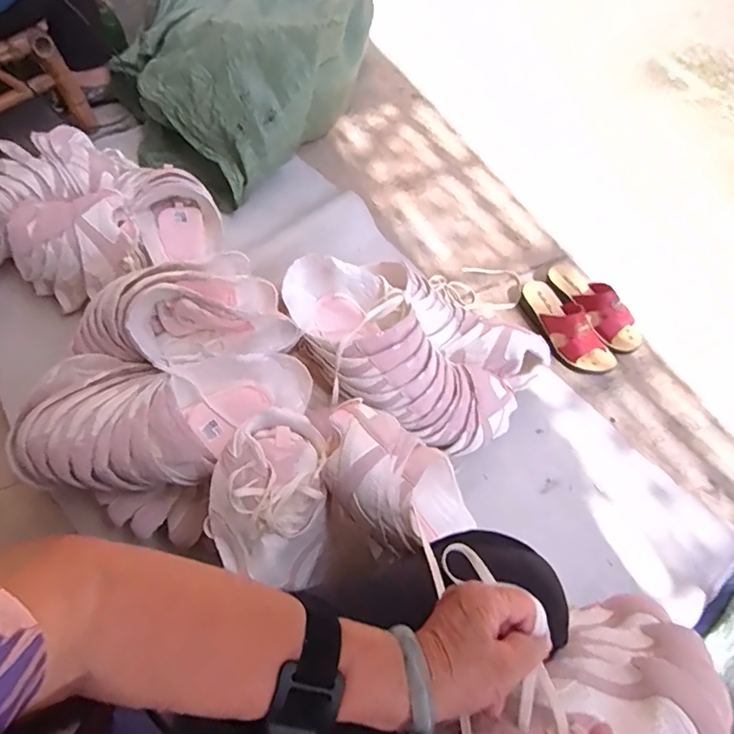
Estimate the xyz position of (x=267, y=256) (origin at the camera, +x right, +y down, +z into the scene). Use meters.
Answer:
(-0.210, -0.231, 1.090)

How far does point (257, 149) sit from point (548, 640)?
3.391 feet

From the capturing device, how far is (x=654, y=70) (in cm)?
156.8

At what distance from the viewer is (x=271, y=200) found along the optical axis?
3.827 ft

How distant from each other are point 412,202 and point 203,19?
57.1 cm

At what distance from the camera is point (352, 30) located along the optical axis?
3.874 ft

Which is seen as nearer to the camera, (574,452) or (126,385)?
(126,385)

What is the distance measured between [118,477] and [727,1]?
2.437m

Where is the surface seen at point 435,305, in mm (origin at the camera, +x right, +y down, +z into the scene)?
(113, -100, 850)

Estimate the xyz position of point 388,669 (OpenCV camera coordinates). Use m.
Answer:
(0.012, 0.166, 0.284)

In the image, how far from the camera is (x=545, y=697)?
1.172 feet

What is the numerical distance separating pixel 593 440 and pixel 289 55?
3.059ft

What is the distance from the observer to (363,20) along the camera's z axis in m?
1.188

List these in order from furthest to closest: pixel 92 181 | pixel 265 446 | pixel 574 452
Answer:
pixel 92 181, pixel 574 452, pixel 265 446

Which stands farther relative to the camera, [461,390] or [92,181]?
[92,181]

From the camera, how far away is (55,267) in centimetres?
89.0

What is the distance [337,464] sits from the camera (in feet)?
1.852

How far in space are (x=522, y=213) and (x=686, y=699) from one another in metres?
1.035

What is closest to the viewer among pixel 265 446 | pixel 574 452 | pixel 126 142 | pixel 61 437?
pixel 265 446

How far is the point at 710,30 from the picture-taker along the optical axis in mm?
1714

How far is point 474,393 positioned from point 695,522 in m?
0.424

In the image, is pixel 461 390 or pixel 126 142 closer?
pixel 461 390

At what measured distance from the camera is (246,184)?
1.121 meters
